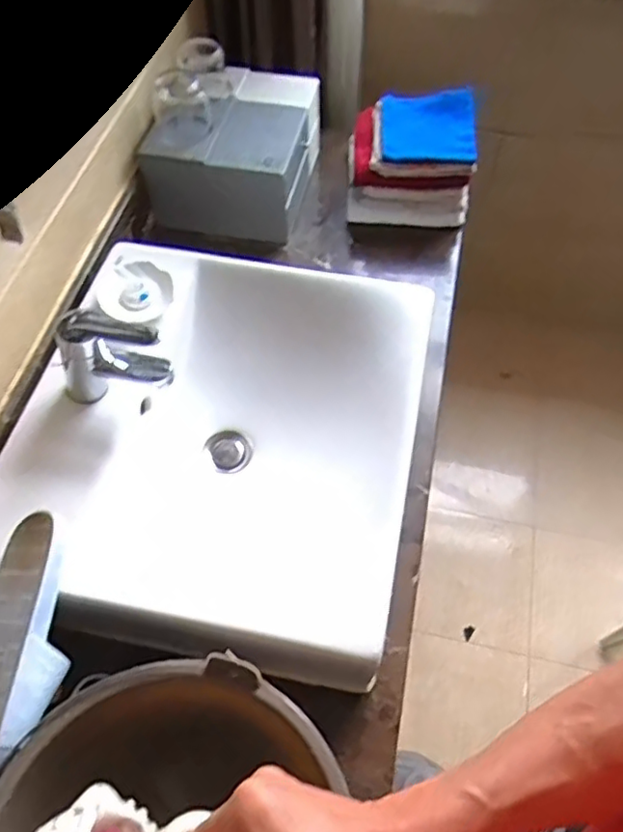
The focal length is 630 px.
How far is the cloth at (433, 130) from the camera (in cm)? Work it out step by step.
Endpoints: (379, 126), (476, 126)
Actual size: about 15.6 cm
Apparent size = 476 - 379 = 97 px
Depth = focal length * actual size / apparent size = 630 * 15.6 / 97 = 101.3 cm
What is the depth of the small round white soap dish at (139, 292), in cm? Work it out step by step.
Endpoints: (96, 293), (173, 293)
Actual size: about 9.7 cm
Apparent size = 173 - 96 = 77 px
Depth = focal length * actual size / apparent size = 630 * 9.7 / 77 = 79.4 cm
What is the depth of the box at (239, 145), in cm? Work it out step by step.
Endpoints: (137, 155), (318, 155)
Actual size: about 30.7 cm
Apparent size = 318 - 137 = 181 px
Depth = focal length * actual size / apparent size = 630 * 30.7 / 181 = 106.9 cm
